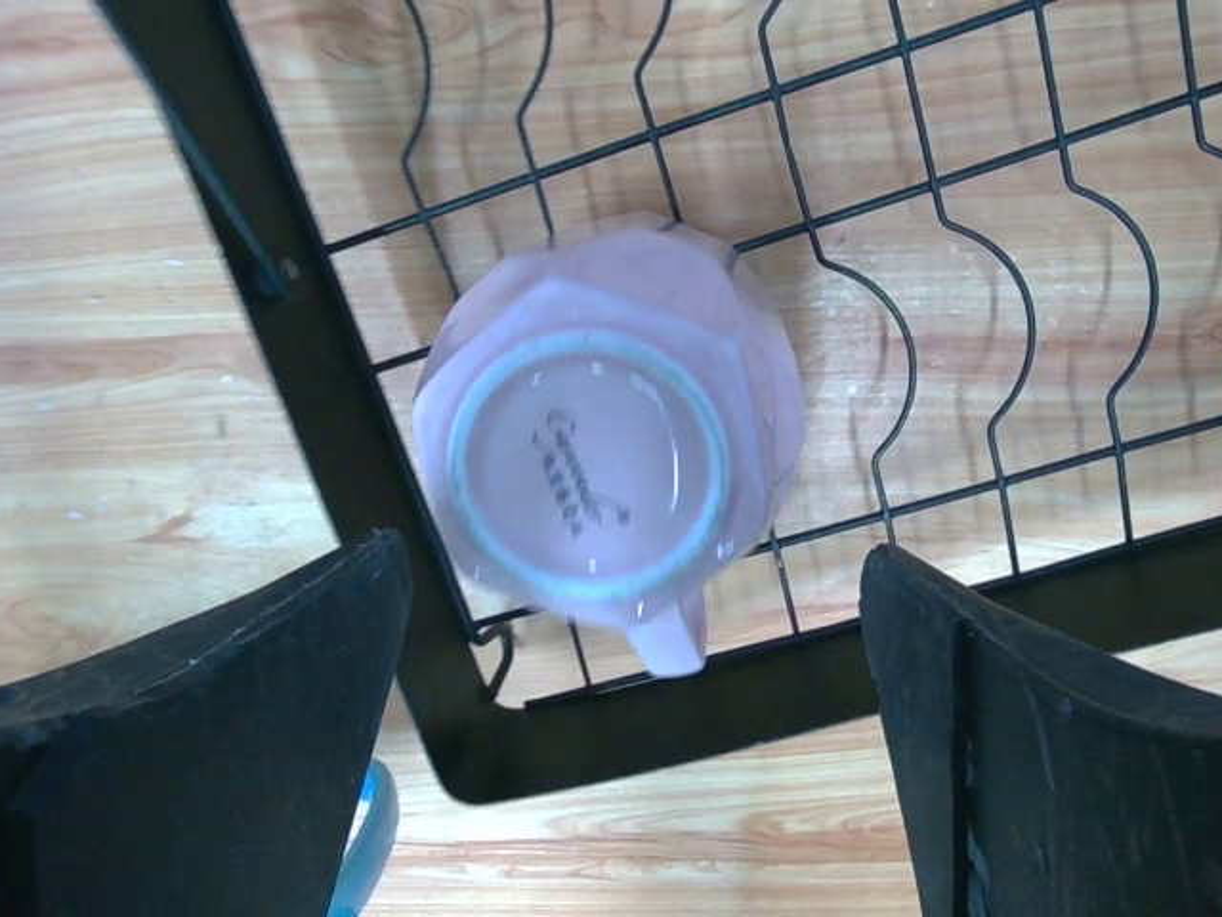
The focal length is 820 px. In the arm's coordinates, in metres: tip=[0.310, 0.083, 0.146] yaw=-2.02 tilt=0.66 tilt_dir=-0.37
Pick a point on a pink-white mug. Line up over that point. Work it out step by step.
Pink-white mug: pixel (613, 428)
Spot straight below the gripper: (631, 552)
Error right in the image ~ -0.001 m
Error up in the image ~ 0.025 m
Image right, in the arm's axes = (cos(yaw), sin(yaw)) = (cos(-2.02), sin(-2.02)) = (-0.434, -0.901)
Image up, in the arm's axes = (-sin(yaw), cos(yaw)) = (0.901, -0.434)
Move = error right * image right + error up * image up = -0.001 * (-0.434, -0.901) + 0.025 * (0.901, -0.434) = (0.023, -0.010) m
Goal = tip + move = (0.310, 0.083) + (0.023, -0.010) = (0.333, 0.073) m
Distance to move = sqrt(0.023**2 + (-0.010)**2) = 0.025 m
Lined up already (within 0.02 m)? 0.025 >= 0.02, so no
